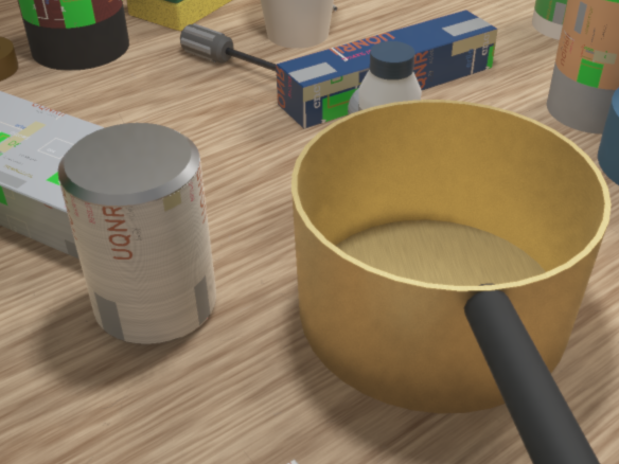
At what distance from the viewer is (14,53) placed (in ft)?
2.38

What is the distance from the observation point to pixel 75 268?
53.3cm

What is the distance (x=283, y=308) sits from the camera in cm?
50.2

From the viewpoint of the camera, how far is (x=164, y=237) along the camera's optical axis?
431mm

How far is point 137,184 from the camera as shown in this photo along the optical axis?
1.367 ft

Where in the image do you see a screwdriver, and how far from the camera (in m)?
(215, 47), 0.723 m

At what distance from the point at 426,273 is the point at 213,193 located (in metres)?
0.17

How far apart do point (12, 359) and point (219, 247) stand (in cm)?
14.8

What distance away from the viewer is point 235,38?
776 mm

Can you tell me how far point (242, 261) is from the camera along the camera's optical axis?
0.54 meters

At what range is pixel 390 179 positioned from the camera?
1.760 feet

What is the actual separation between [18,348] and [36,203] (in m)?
0.10

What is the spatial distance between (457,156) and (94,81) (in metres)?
0.35

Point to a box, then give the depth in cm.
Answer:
[345,67], 65.4 cm

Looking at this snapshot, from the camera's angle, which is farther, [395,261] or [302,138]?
[302,138]

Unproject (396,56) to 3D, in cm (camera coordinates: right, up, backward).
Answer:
(5.8, 11.6, -54.6)

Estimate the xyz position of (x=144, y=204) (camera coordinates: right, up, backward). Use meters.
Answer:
(-0.082, 0.013, -0.413)
